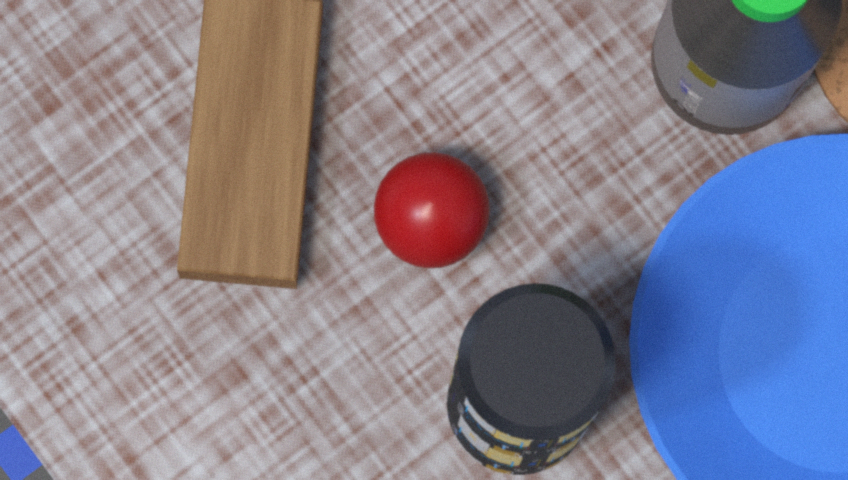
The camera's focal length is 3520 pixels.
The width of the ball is 0.04 m.
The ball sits 1.28 m from the camera.
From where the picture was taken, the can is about 1.17 m away.
